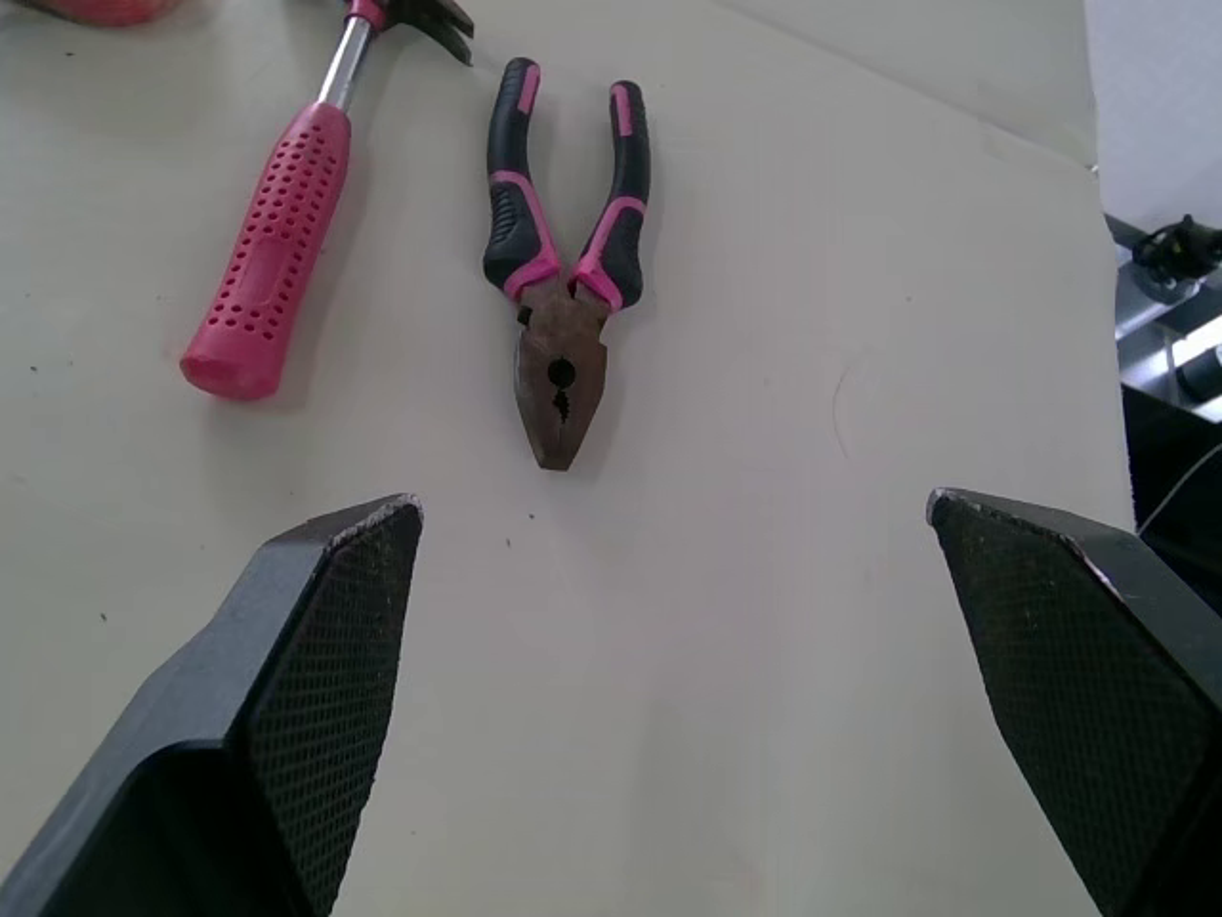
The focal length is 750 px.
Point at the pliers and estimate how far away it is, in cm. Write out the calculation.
Location: (562, 314)
Endpoints: (483, 261), (638, 267)
Span in the image = sqrt((638 - 483)^2 + (267 - 261)^2) = 155 px
Real span ≈ 4.9 cm
Distance = focal length * real span / span in the image = 750 * 4.9 / 155 = 23.7 cm
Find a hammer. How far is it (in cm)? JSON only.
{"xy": [235, 358], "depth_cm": 19.4}
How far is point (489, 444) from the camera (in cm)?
21.5
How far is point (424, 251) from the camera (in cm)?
23.3
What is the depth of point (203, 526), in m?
0.186
